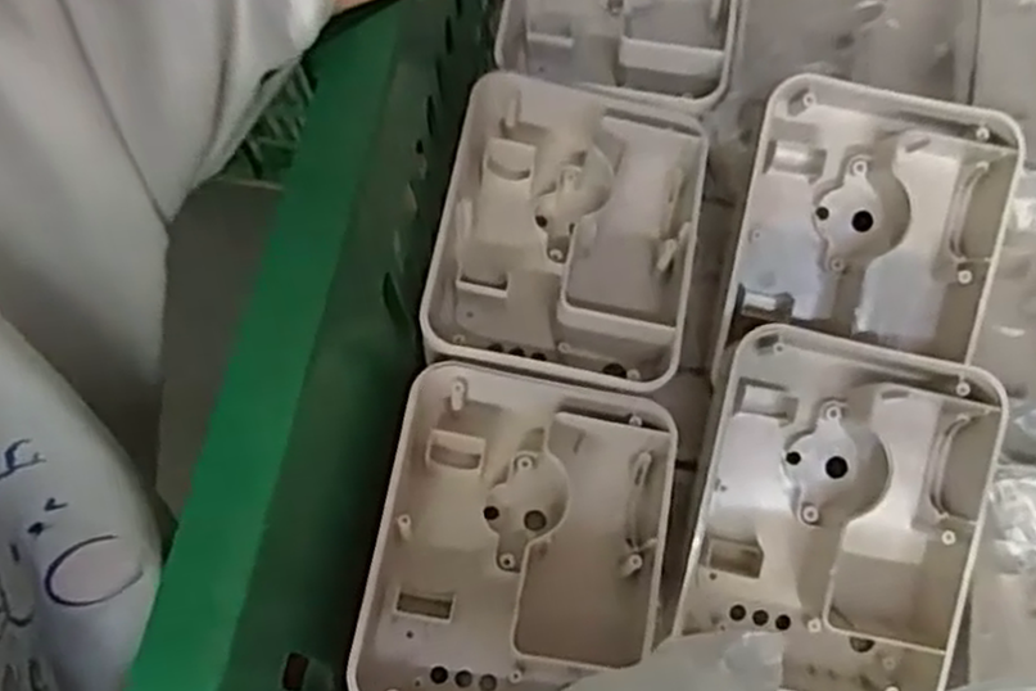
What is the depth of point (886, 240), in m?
0.383
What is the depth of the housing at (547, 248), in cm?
38.9
